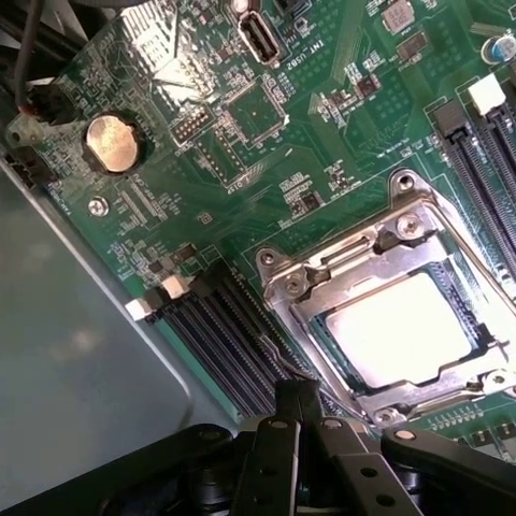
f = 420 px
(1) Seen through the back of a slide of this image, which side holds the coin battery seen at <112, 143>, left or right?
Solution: right
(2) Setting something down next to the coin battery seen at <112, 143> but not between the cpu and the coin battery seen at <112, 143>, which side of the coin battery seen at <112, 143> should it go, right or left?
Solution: left
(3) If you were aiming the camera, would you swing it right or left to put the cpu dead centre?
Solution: right
